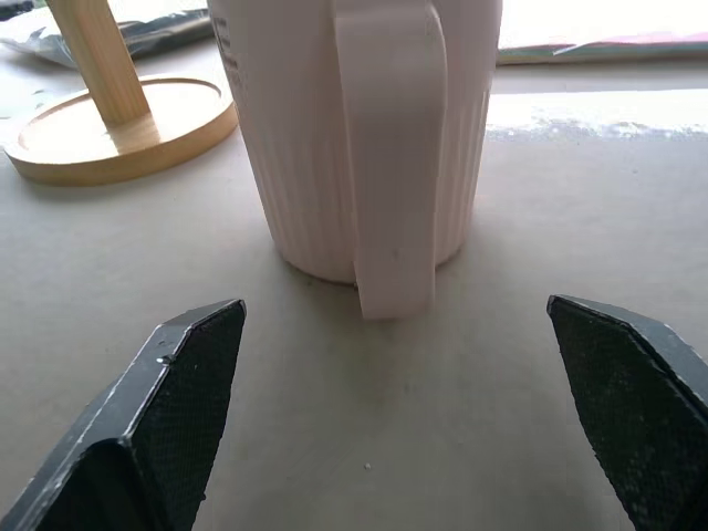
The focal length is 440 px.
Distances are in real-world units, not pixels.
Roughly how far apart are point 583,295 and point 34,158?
0.841 ft

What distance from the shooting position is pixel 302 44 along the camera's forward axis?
3.54 inches

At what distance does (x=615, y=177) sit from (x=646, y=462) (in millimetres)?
141

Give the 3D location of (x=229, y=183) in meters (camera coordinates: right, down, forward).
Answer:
(-0.055, -0.038, 0.201)

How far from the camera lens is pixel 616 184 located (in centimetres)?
17.1

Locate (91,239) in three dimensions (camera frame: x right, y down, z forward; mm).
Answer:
(-106, -11, 178)

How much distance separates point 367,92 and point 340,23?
0.53 inches

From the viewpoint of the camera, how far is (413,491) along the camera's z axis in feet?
0.303

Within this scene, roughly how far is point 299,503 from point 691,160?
0.200 metres

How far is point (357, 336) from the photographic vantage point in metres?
0.125

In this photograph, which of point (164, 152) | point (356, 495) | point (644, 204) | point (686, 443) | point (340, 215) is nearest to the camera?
point (686, 443)

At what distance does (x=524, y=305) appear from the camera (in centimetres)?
12.7

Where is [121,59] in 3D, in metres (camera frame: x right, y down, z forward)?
(-0.125, -0.113, 0.237)

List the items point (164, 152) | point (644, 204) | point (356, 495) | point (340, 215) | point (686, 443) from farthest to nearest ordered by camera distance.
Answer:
point (164, 152), point (644, 204), point (340, 215), point (356, 495), point (686, 443)

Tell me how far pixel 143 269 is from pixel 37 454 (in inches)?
2.70

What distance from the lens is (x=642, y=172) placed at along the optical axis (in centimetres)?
17.6

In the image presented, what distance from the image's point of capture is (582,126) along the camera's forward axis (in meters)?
0.209

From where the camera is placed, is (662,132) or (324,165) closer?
(324,165)

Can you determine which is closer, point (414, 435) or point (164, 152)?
point (414, 435)

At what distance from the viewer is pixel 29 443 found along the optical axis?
4.39 inches

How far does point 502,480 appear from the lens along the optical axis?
3.57 inches

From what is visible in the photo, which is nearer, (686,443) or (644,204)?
(686,443)

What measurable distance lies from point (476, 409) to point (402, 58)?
80 millimetres
